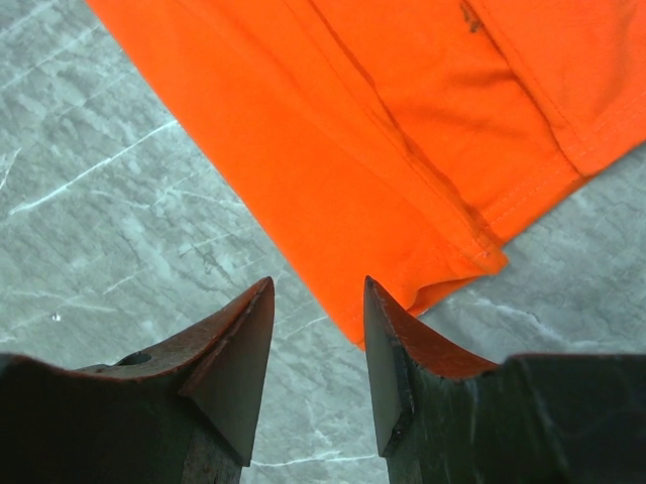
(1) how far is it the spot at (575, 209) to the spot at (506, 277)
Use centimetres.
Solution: ~4.7 centimetres
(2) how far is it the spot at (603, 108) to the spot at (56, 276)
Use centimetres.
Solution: ~34.8 centimetres
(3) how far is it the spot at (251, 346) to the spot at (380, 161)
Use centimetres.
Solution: ~11.4 centimetres
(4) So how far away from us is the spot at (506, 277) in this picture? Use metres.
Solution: ~0.207 metres
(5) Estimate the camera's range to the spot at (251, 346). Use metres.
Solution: ~0.110 metres
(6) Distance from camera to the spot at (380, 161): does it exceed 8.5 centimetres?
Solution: Yep
